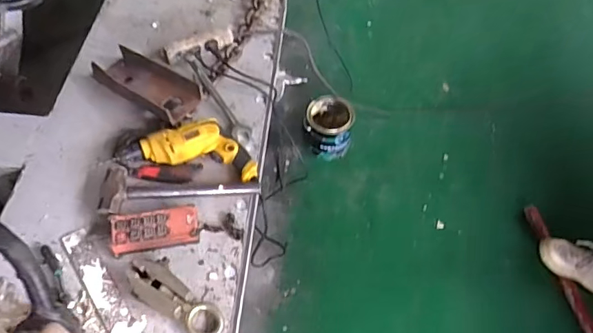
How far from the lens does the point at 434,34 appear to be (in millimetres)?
2124

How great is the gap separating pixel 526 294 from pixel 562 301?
0.360 ft

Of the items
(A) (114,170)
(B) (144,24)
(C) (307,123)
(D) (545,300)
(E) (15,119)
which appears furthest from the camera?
(C) (307,123)

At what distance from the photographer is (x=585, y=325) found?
136.9 cm

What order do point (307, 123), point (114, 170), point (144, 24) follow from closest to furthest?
1. point (114, 170)
2. point (144, 24)
3. point (307, 123)

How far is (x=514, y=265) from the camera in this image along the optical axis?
1531mm

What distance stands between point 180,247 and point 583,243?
3.738ft

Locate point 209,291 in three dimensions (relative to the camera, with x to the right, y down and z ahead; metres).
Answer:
(-0.158, 0.227, 0.883)

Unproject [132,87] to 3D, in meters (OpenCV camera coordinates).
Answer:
(-0.389, -0.187, 1.144)

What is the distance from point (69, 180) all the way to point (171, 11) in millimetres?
561

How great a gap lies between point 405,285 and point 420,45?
112.0 centimetres

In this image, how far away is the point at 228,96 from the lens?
1144 millimetres

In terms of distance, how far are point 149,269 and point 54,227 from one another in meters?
0.232

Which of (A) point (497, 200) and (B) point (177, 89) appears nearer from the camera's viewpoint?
(B) point (177, 89)

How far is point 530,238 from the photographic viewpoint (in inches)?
59.35

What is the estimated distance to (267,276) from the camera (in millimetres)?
1435

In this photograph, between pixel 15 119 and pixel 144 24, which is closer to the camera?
pixel 15 119

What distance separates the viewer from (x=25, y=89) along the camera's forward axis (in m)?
1.555

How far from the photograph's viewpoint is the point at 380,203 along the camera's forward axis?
1.580m

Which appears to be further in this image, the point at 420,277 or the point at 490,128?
the point at 490,128

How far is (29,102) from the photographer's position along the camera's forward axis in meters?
1.553

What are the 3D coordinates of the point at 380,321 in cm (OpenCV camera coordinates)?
(23.3, 43.2, 135.8)

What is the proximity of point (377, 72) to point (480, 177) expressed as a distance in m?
0.586
